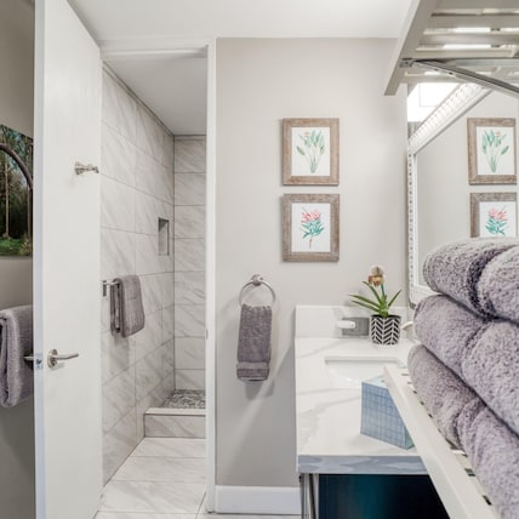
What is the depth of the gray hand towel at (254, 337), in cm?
182.7
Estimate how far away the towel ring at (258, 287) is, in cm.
192.7
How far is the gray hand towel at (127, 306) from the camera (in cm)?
219.1
